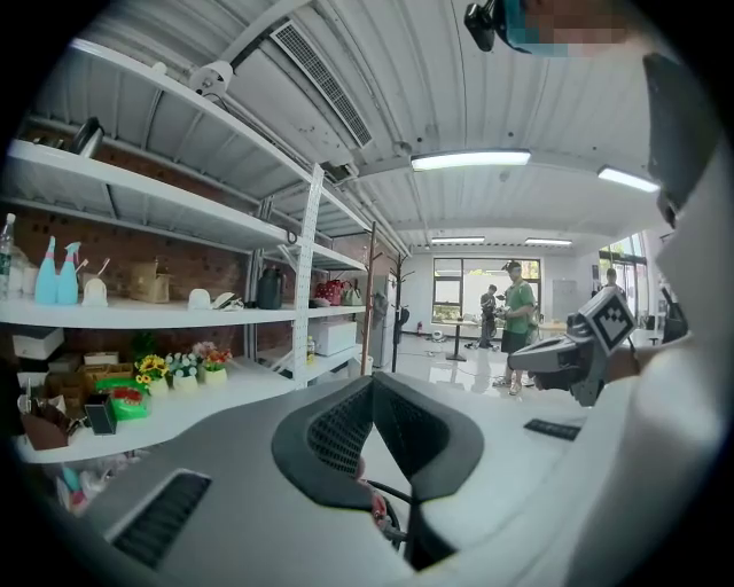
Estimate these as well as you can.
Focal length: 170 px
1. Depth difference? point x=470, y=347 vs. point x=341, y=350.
2.35 meters
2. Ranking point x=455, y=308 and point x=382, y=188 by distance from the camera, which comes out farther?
point x=455, y=308
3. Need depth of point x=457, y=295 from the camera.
4.81 meters
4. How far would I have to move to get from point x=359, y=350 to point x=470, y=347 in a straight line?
3.50 meters
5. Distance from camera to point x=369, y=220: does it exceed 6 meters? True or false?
false
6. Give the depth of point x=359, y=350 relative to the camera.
1.72 meters
